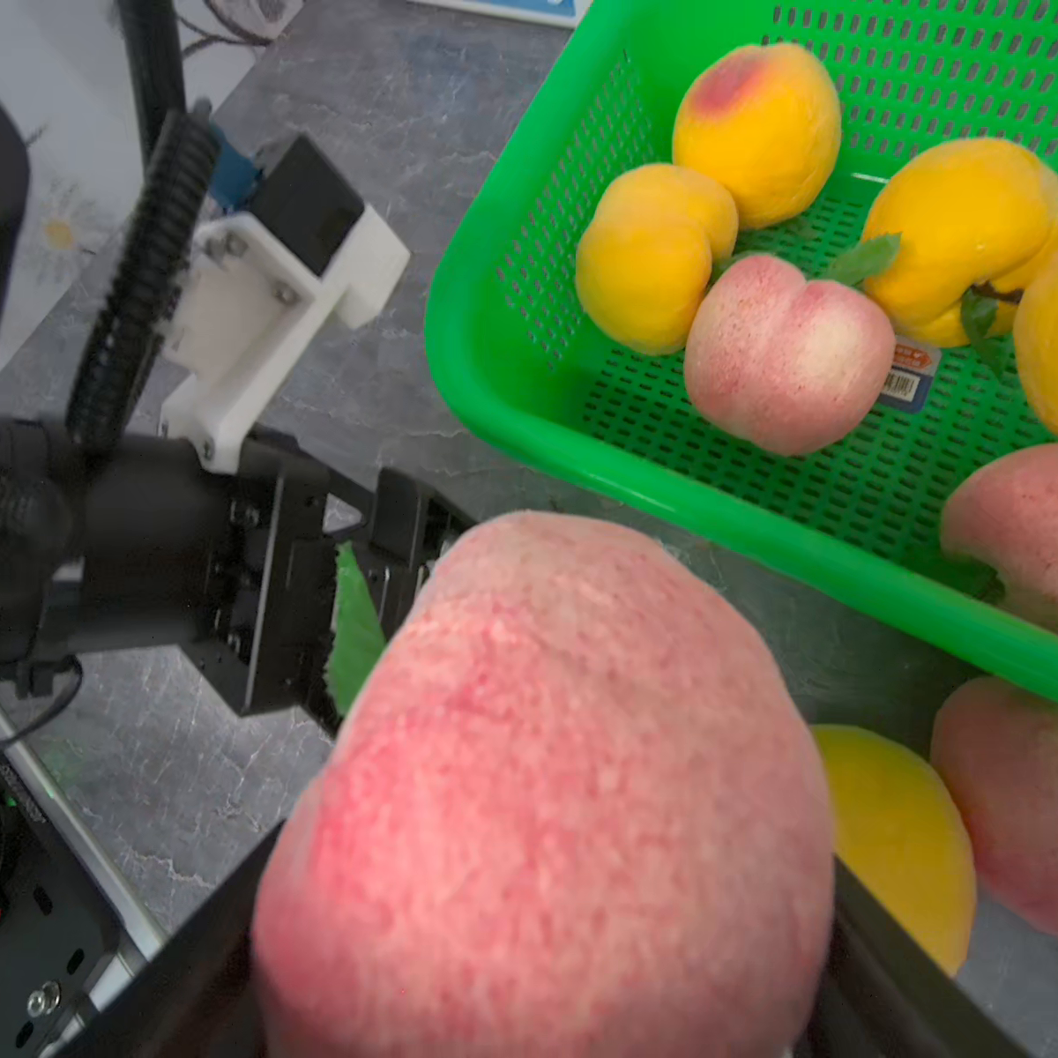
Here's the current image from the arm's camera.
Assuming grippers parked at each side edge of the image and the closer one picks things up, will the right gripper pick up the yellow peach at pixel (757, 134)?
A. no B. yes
B. yes

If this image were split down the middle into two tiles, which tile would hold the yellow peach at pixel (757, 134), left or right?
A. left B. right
B. right

